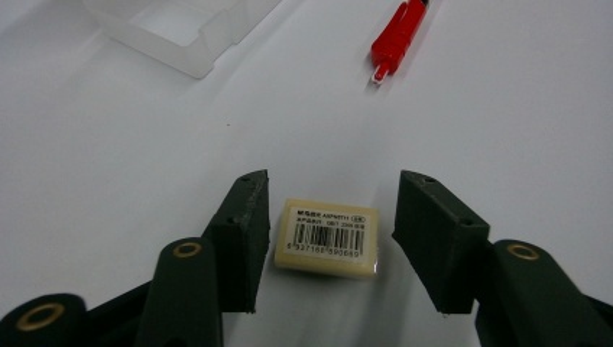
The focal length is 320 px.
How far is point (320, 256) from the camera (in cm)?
10.2
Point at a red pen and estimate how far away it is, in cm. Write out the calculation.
Position in the image: (392, 42)
Endpoints: (382, 32), (407, 45)
Apparent span = sqrt((407 - 382)^2 + (45 - 32)^2) = 28 px
Real span ≈ 1.4 cm
Distance from the camera = focal length * real span / apparent span = 320 * 1.4 / 28 = 16.0 cm
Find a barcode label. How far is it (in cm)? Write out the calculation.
Position in the image: (326, 234)
Endpoints: (287, 229), (368, 239)
Apparent span = sqrt((368 - 287)^2 + (239 - 229)^2) = 82 px
Real span ≈ 2.7 cm
Distance from the camera = focal length * real span / apparent span = 320 * 2.7 / 82 = 10.5 cm
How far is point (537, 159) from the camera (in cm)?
12.8
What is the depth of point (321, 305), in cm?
10.7
